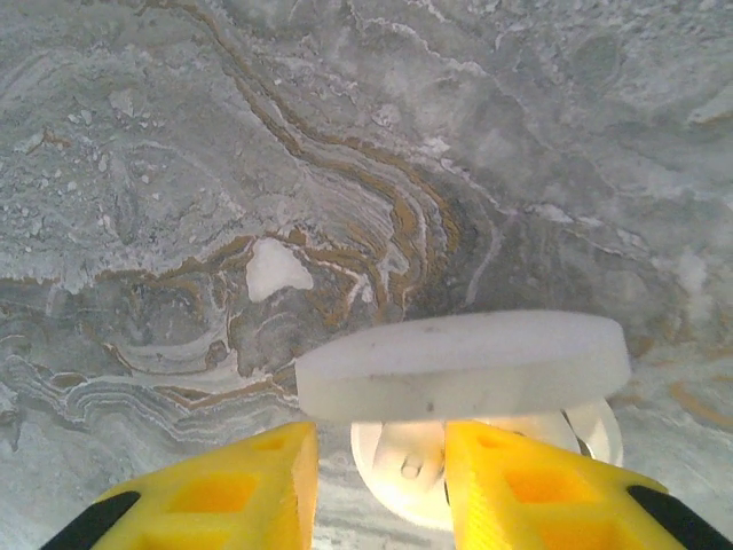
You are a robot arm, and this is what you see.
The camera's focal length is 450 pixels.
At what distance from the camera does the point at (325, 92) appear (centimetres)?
12.3cm
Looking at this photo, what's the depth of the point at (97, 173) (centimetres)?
14.9cm
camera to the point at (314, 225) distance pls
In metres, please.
0.127m
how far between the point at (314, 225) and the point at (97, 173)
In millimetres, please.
81mm
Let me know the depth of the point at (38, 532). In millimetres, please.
171mm
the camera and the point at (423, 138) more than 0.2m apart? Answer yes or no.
no
